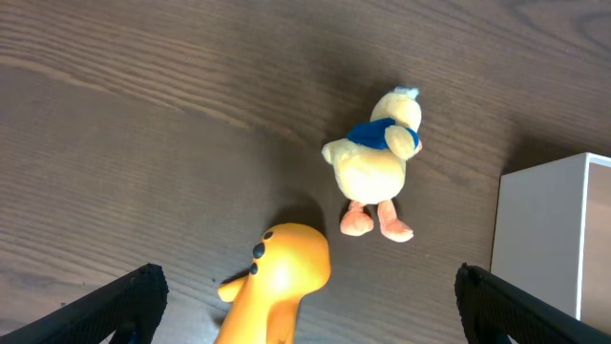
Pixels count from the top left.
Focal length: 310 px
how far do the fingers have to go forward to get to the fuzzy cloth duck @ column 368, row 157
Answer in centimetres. Still 17.5 centimetres.
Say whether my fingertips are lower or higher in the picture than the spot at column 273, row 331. The fingertips are higher in the picture.
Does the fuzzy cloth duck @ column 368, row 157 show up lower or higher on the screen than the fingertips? The fuzzy cloth duck @ column 368, row 157 is higher in the image.
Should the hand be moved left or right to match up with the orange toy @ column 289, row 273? Left, that's it.
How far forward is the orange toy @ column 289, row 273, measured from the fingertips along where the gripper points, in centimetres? Around 11.4 centimetres to go.
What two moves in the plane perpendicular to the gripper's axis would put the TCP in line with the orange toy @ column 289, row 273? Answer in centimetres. The in-plane displacement from the gripper axis to the orange toy @ column 289, row 273 amounts to 1.4 centimetres left and 10.7 centimetres down.
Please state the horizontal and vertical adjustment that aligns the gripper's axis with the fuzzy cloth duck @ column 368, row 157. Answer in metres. It's 0.052 metres right and 0.034 metres down in the gripper's frame.
